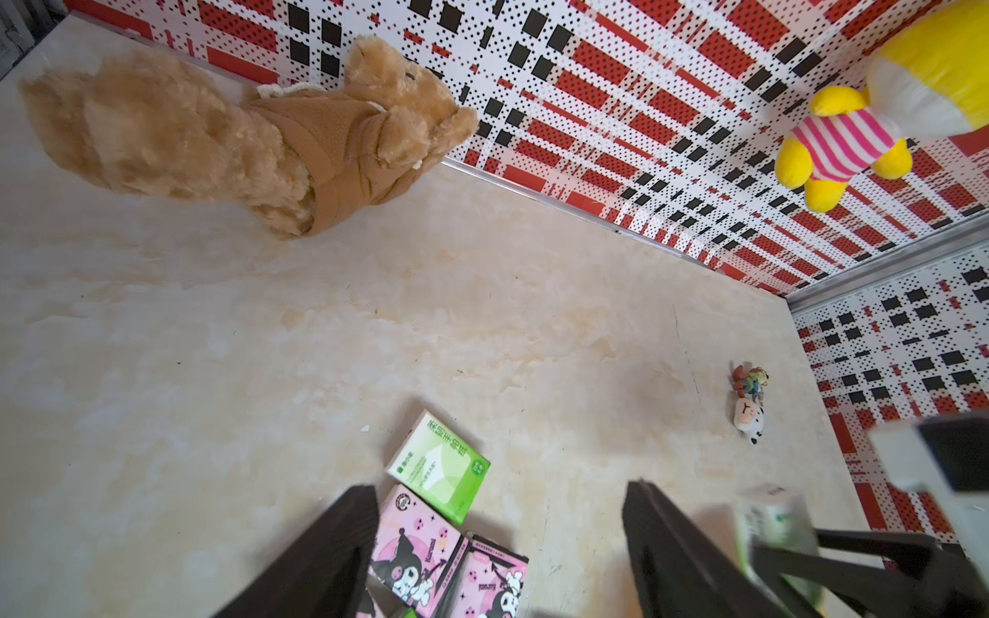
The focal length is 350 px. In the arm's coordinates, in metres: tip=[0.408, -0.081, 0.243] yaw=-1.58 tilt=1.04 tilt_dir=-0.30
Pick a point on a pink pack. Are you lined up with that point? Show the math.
Pink pack: pixel (420, 548)
Going straight down, the gripper lands at: (371, 508)
Offset right in the picture ≈ 0.035 m
Offset up in the picture ≈ -0.025 m
Picture right, in the arm's axes = (cos(yaw), sin(yaw)) = (cos(-1.58), sin(-1.58)) = (-0.009, -1.000)
Picture up, in the arm's axes = (-sin(yaw), cos(yaw)) = (1.000, -0.009)
Move = offset right * picture right + offset up * picture up = 0.035 * (-0.009, -1.000) + (-0.025) * (1.000, -0.009) = (-0.025, -0.035) m
Goal = tip + move = (0.408, -0.081) + (-0.025, -0.035) = (0.383, -0.116) m
Length of the move = sqrt((-0.025)^2 + (-0.035)^2) = 0.043 m
Lined up (within 0.02 m)? 0.043 >= 0.02, so no
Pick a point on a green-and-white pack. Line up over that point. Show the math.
Green-and-white pack: pixel (438, 466)
Going straight down, the gripper lands at: (371, 508)
Offset right in the picture ≈ 0.044 m
Offset up in the picture ≈ 0.028 m
Picture right, in the arm's axes = (cos(yaw), sin(yaw)) = (cos(-1.58), sin(-1.58)) = (-0.009, -1.000)
Picture up, in the arm's axes = (-sin(yaw), cos(yaw)) = (1.000, -0.009)
Move = offset right * picture right + offset up * picture up = 0.044 * (-0.009, -1.000) + 0.028 * (1.000, -0.009) = (0.028, -0.044) m
Goal = tip + move = (0.408, -0.081) + (0.028, -0.044) = (0.436, -0.125) m
Length of the move = sqrt(0.028^2 + (-0.044)^2) = 0.052 m
Lined up before moving (within 0.02 m)? 0.052 >= 0.02, so no
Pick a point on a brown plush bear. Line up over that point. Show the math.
Brown plush bear: pixel (307, 153)
Going straight down, the gripper lands at: (371, 508)
Offset right in the picture ≈ -0.099 m
Offset up in the picture ≈ 0.216 m
Picture right, in the arm's axes = (cos(yaw), sin(yaw)) = (cos(-1.58), sin(-1.58)) = (-0.009, -1.000)
Picture up, in the arm's axes = (-sin(yaw), cos(yaw)) = (1.000, -0.009)
Move = offset right * picture right + offset up * picture up = -0.099 * (-0.009, -1.000) + 0.216 * (1.000, -0.009) = (0.217, 0.097) m
Goal = tip + move = (0.408, -0.081) + (0.217, 0.097) = (0.625, 0.016) m
Length of the move = sqrt(0.217^2 + 0.097^2) = 0.238 m
Lined up before moving (within 0.02 m)? 0.238 >= 0.02, so no
